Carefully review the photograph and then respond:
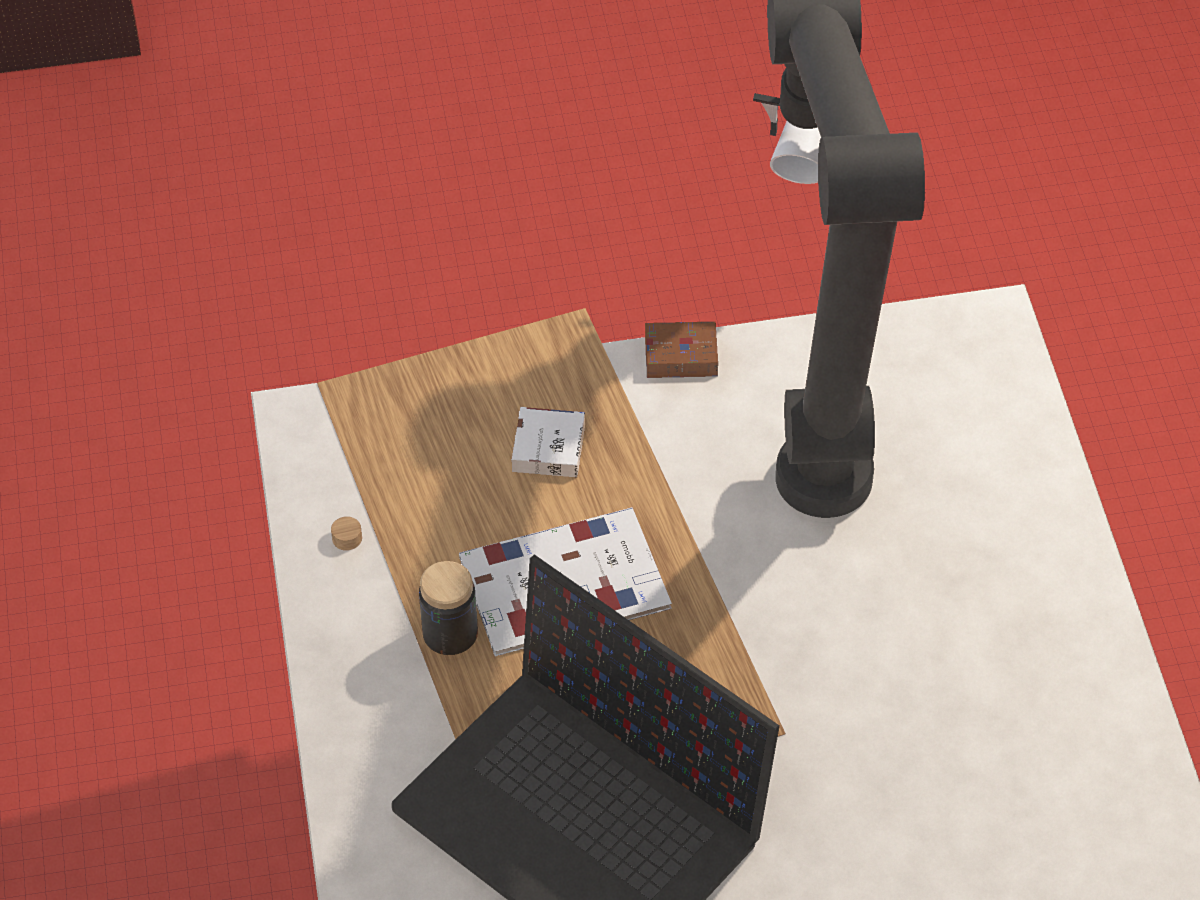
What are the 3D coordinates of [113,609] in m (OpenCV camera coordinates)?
(-0.734, 0.241, 4.370)

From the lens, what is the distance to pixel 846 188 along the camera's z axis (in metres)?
2.94

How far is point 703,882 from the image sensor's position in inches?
126.32

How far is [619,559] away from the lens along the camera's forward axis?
3.48m

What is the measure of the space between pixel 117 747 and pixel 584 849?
120.2 cm

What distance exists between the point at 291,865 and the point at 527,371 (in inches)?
34.69

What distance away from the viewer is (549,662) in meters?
3.32

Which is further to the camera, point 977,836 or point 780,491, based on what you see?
point 780,491

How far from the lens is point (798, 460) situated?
3.46m

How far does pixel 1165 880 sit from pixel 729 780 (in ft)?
1.64

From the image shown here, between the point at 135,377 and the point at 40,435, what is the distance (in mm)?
182

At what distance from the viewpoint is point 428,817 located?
128.37 inches

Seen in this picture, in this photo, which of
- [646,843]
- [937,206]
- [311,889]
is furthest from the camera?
[937,206]

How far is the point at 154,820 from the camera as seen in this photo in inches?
163.24

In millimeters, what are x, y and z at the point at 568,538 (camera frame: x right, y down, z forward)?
(-38, 107, 3497)

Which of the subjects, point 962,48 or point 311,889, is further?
point 962,48

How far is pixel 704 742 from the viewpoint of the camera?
10.470 feet
